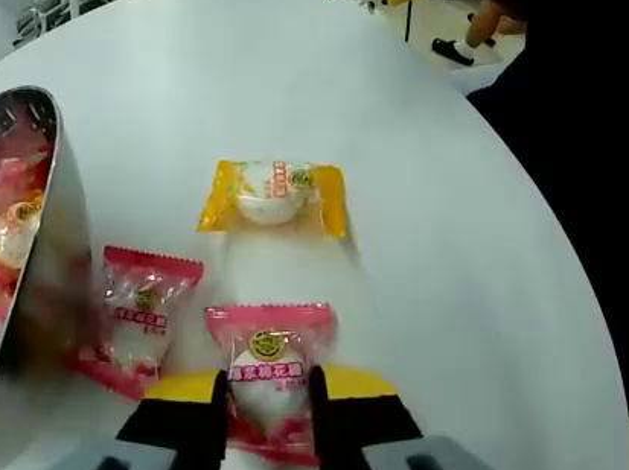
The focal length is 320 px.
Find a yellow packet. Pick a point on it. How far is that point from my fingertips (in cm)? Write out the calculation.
Where the fingertips would meet: pixel (264, 339), depth ≈ 12.4 cm
Yellow packet: pixel (262, 193), depth ≈ 15.0 cm
Forward = object depth - fingertip depth = 15.0 - 12.4 = 2.6 cm
Right of the fingertips ≈ -0.1 cm
Down from the fingertips ≈ -6.1 cm
Total distance = sqrt(forward^2 + right^2 + down^2) = sqrt(2.6^2 + (-0.1)^2 + (-6.1)^2) = 6.6 cm
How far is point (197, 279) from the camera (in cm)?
14.3
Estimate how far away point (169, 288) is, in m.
0.14
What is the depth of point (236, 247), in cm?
15.9
